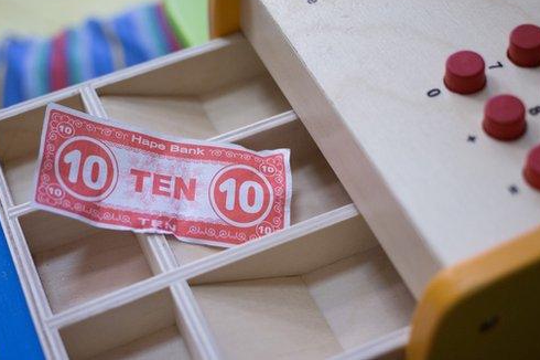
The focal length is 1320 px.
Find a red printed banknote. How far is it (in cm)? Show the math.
Location: (160, 182)
Opposite edges: (39, 160), (288, 204)
Size in the image = √((288 − 39)² + (204 − 160)²) = 253 px
Physical size ≈ 9.8 cm
Depth = focal length × physical size / size in the image = 1320 × 9.8 / 253 = 51.1 cm
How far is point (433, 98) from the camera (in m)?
0.466
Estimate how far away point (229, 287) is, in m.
0.485
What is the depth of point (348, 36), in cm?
49.3
